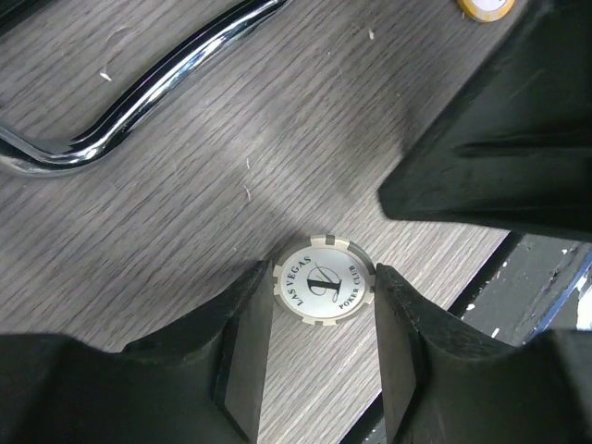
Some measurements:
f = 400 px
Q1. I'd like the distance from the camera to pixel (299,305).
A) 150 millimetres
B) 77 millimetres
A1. A)

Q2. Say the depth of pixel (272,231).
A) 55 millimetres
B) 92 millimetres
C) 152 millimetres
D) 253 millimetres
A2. C)

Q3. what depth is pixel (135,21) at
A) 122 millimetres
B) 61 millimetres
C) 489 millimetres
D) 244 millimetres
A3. A)

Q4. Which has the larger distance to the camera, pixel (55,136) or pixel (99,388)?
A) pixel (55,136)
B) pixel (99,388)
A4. A)

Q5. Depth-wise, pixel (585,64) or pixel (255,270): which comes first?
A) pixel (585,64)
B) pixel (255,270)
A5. A)

